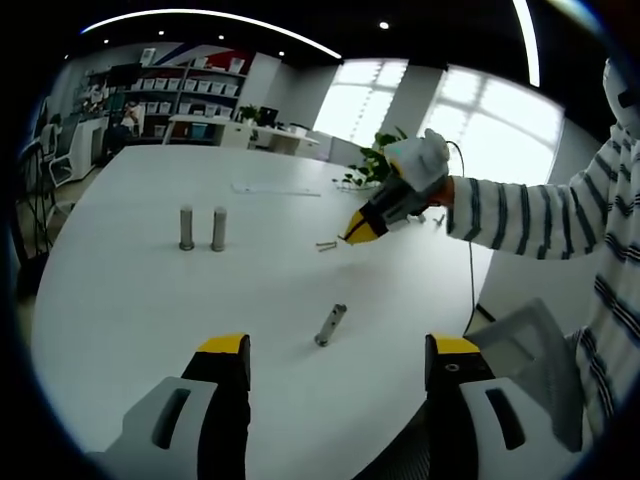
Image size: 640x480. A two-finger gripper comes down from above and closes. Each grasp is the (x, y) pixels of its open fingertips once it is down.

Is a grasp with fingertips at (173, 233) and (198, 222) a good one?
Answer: Yes

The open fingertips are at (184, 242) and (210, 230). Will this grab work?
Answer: No

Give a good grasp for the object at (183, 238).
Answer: [[173, 227], [199, 227]]

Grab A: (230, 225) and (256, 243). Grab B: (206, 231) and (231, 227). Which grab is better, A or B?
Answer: B

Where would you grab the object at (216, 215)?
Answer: [[205, 228], [232, 230]]

